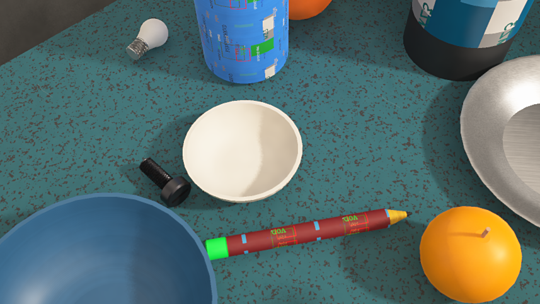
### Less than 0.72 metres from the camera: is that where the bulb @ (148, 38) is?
yep

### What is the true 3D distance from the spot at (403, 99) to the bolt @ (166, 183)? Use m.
0.203

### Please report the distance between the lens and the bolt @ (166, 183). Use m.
0.380

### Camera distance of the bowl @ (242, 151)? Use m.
0.408

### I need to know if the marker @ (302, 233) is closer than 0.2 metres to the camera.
nope

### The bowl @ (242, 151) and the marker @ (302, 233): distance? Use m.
0.085

